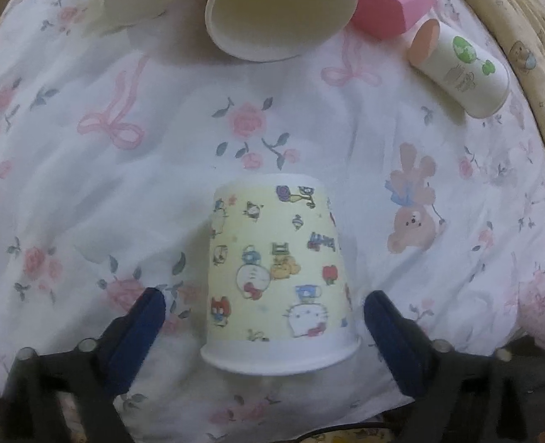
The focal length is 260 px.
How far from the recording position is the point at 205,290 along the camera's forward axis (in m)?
0.129

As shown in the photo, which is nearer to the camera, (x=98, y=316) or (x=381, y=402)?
(x=98, y=316)

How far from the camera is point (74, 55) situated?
0.355 ft

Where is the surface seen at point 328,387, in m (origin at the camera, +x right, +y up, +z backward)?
(0.036, -0.103, -0.132)

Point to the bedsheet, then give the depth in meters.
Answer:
[54, 187], 0.108 meters

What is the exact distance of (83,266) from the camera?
11.1 cm

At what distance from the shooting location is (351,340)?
0.293ft

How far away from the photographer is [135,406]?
0.107m

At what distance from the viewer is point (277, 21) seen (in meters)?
0.114

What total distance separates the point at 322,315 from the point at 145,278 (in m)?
0.092

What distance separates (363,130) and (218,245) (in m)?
0.120

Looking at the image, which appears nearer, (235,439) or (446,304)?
(235,439)

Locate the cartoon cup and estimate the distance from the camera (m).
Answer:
(279,275), 0.086 m

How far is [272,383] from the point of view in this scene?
0.128 m

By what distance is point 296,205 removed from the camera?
95 millimetres

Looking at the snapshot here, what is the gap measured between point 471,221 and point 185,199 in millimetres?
223

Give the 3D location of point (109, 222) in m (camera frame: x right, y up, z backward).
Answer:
(-0.088, 0.000, -0.118)

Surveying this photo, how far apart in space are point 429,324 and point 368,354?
2.04 inches

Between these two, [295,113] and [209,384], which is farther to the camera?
[295,113]
